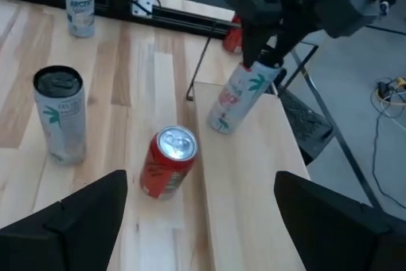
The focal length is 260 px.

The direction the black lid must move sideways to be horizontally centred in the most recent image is right.
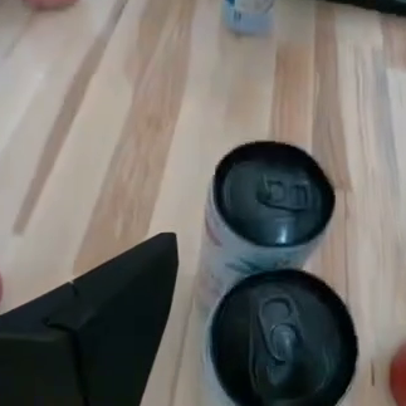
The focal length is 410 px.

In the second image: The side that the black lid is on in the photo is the right.
